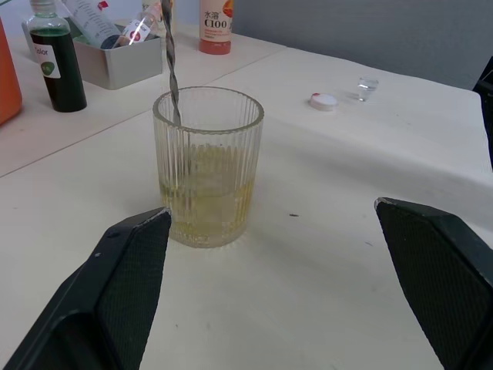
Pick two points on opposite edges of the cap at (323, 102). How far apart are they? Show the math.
Real size ~ 4.1 cm
Endpoints: (308, 102), (337, 102)
Apparent size = 337 - 308 = 29 px
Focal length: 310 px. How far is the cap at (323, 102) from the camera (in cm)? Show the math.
Distance = focal length * real size / apparent size = 310 * 4.1 / 29 = 43.8 cm
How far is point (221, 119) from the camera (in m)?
0.220
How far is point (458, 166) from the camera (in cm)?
35.2
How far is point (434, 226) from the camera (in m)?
0.074
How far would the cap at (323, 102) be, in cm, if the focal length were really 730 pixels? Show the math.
Distance = focal length * real size / apparent size = 730 * 4.1 / 29 = 103.2 cm
